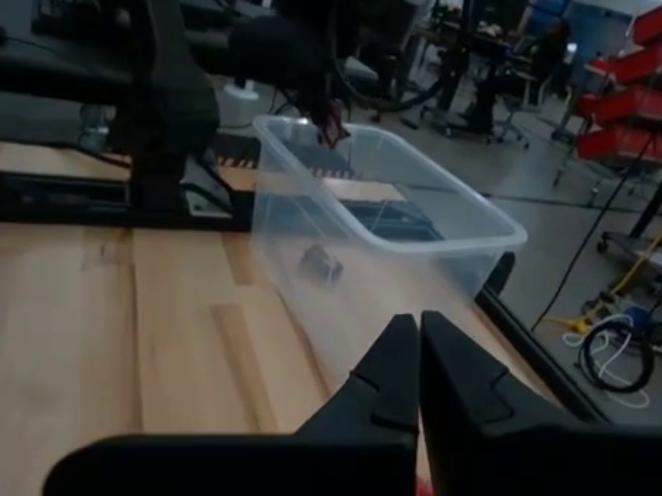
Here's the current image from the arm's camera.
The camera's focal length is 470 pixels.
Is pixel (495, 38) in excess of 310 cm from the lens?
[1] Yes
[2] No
1

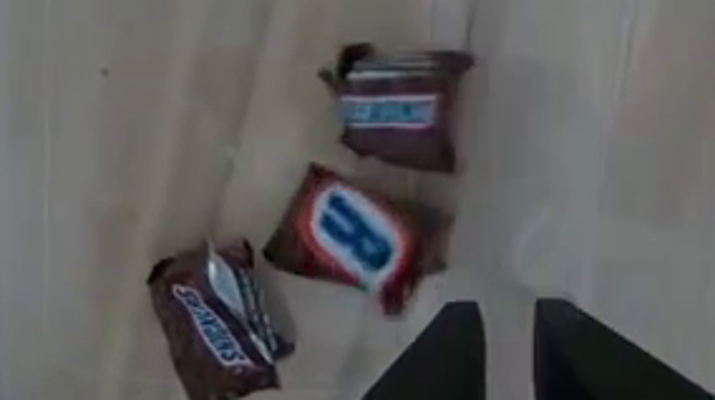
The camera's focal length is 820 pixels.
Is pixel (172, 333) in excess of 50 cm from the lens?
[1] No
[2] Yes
1

